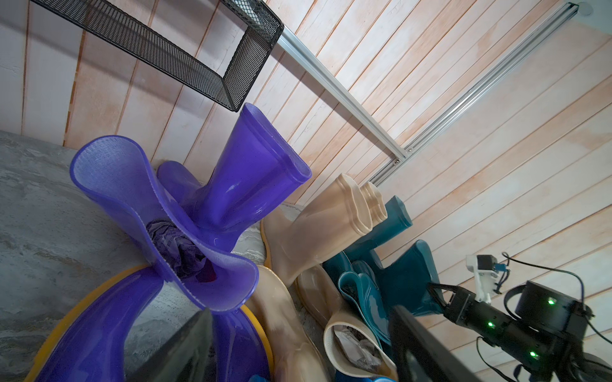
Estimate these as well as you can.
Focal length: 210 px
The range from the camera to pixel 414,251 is 22.3 inches.
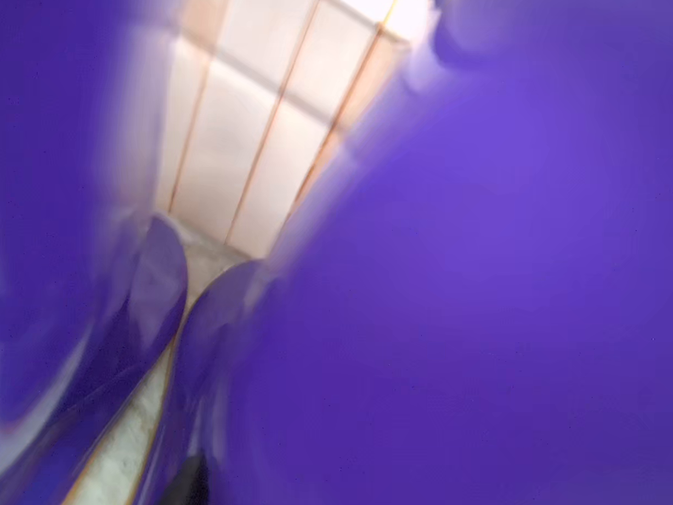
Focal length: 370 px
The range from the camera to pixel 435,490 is 4.2 inches.
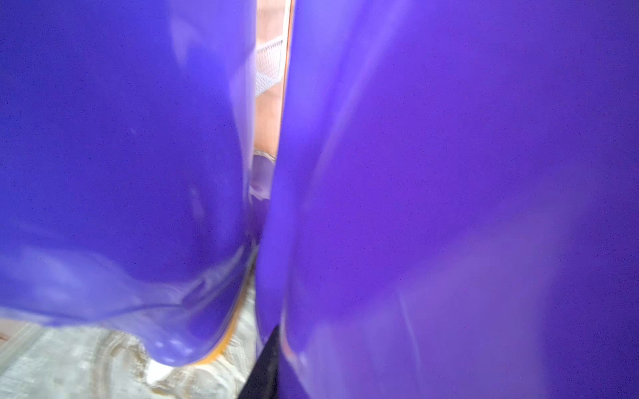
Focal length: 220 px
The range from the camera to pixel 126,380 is 7.0 inches.
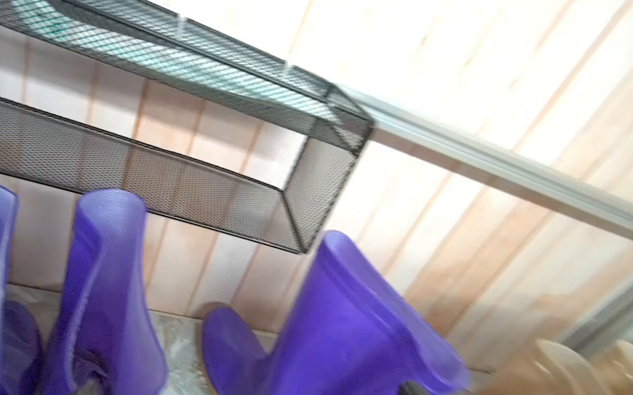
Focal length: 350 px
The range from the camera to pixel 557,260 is 27.1 inches.
